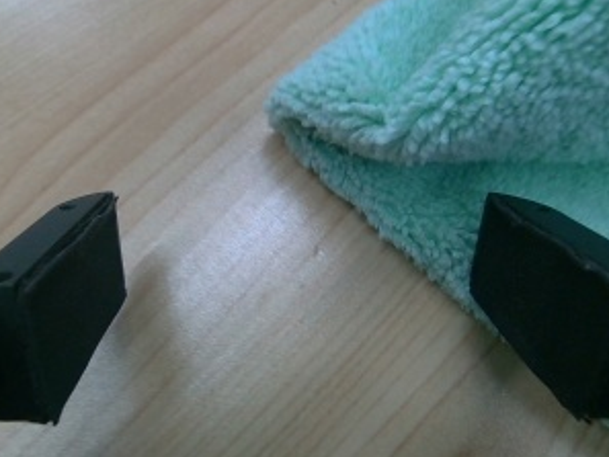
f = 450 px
[request] Which one is more in the foreground, the cloth located at 532,91 or the spot at 273,44? Answer in a sentence.
[reply] The nearer one is the cloth located at 532,91.
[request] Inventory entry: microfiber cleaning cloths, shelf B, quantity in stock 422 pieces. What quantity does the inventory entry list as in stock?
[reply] 422 pieces
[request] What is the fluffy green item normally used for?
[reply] It is normally used for wiping or drying things.
[request] Depth reading at the spot at 275,35? Answer in a sentence.
[reply] It's about 137 mm away.
[request] Is the spot at 603,15 at less than 200 mm from the camera?
[reply] yes
[request] Check whether the distance from the camera to the spot at 396,93 exceeds 150 mm.
[reply] no
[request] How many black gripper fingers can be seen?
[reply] Two black gripper fingers can be seen.
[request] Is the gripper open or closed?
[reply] The gripper is open, with a wide gap between its fingers.
